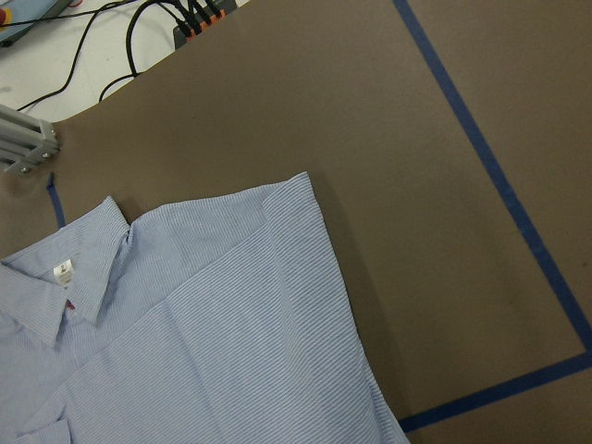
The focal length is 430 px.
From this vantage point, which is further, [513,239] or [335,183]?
[335,183]

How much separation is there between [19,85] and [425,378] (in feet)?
2.34

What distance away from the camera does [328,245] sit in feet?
1.14

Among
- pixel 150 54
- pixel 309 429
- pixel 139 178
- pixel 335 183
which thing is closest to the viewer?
pixel 309 429

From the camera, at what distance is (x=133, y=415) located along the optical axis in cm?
38.9

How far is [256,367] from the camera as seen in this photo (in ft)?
1.18

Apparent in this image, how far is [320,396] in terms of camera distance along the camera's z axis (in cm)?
31.8

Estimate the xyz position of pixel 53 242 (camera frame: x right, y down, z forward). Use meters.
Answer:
(-0.261, 0.024, 0.457)

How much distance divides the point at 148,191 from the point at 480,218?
1.006 feet

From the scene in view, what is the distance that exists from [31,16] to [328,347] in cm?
66.2

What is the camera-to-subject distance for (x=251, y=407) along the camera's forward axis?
0.35 metres

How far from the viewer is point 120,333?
411mm

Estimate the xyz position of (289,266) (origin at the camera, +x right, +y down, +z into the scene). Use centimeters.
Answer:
(-0.6, 3.7, 34.3)

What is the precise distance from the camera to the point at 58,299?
44.1 centimetres

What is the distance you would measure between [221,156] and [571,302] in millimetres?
307

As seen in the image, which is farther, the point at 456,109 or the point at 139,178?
the point at 139,178

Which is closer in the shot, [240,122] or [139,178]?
[240,122]

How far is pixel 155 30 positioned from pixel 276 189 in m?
0.37

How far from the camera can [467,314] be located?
315mm

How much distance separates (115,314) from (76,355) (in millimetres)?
59

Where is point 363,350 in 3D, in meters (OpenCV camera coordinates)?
(0.050, 0.099, 0.327)

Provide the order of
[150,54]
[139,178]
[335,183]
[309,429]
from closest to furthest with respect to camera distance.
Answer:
1. [309,429]
2. [335,183]
3. [139,178]
4. [150,54]

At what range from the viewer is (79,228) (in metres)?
0.45
